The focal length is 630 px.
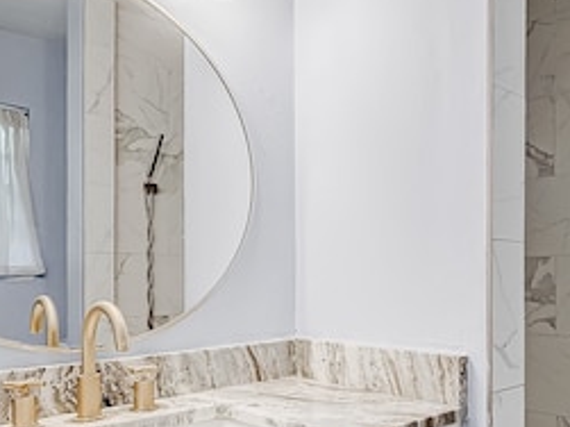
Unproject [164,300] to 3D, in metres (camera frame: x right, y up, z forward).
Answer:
(-0.24, -0.19, 1.43)

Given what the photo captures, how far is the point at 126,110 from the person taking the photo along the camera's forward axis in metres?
1.45

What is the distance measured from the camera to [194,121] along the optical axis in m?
1.52

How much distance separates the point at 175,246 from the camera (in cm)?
146

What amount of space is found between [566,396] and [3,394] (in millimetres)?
1835

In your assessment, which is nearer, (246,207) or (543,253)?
(246,207)

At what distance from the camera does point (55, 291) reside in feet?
4.29

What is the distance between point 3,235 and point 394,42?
85 centimetres

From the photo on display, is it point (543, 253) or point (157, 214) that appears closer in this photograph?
point (157, 214)

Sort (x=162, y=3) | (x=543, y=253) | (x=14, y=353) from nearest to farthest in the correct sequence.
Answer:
1. (x=14, y=353)
2. (x=162, y=3)
3. (x=543, y=253)

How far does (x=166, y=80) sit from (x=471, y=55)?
659mm

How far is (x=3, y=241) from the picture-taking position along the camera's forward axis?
4.21 feet

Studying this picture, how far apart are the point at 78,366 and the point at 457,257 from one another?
76cm

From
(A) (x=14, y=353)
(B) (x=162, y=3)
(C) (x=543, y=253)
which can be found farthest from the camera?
(C) (x=543, y=253)

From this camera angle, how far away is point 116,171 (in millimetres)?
1420

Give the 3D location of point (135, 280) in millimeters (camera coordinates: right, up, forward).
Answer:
(-292, -147, 1395)

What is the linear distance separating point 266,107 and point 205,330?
56 cm

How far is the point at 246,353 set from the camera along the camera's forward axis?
149 cm

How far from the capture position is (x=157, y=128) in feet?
4.88

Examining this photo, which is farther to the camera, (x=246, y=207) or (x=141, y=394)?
(x=246, y=207)

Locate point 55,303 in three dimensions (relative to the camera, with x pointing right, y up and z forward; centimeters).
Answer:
(-41, -18, 130)

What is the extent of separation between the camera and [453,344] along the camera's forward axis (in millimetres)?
1204

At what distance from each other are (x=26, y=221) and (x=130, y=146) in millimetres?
260
